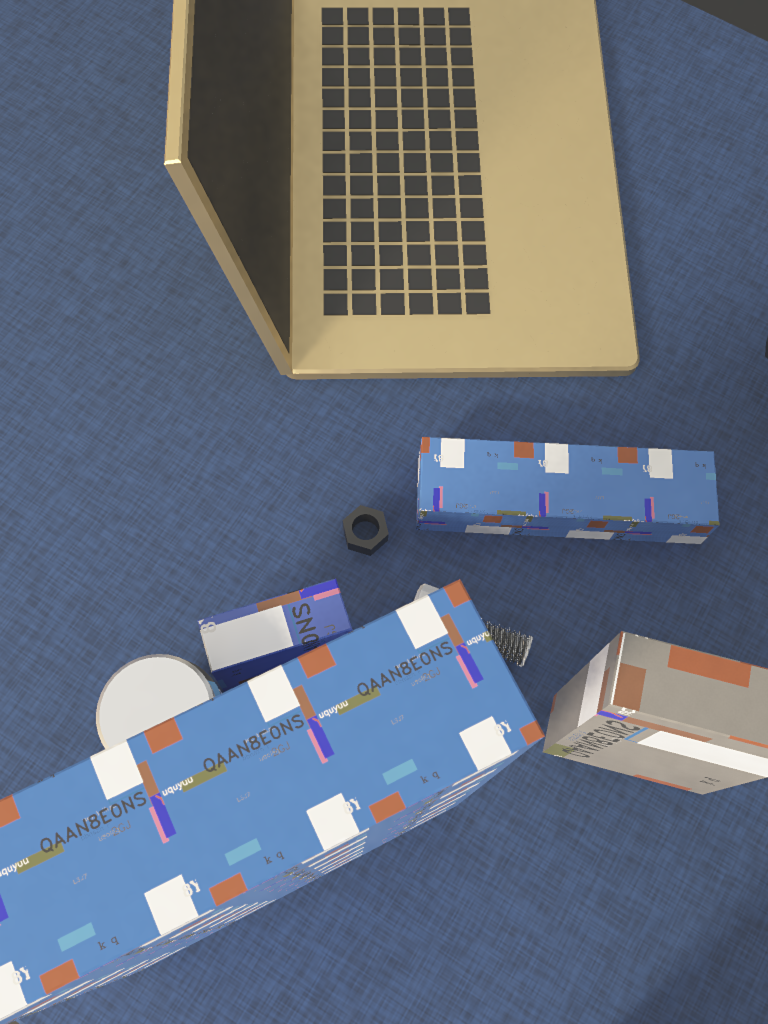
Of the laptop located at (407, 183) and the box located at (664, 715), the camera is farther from the laptop.
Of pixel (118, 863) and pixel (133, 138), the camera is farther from pixel (133, 138).
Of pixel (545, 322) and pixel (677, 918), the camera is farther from pixel (545, 322).
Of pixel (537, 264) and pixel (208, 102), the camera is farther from pixel (537, 264).
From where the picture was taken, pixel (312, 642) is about 0.540 m away.
